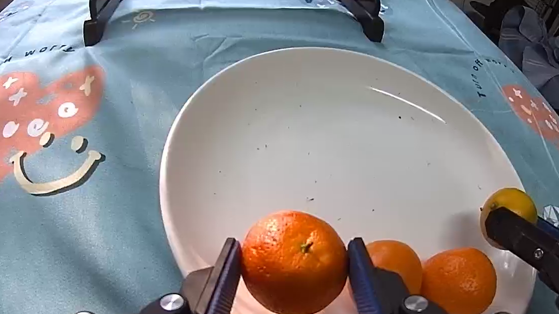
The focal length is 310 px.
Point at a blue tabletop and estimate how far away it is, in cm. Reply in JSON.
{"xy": [43, 229], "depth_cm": 13.9}
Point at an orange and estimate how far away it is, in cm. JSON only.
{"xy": [294, 262], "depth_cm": 10.5}
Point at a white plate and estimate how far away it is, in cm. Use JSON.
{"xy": [323, 130], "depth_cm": 22.9}
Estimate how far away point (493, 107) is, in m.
0.300
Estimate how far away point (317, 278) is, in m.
0.105
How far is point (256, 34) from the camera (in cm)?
30.2
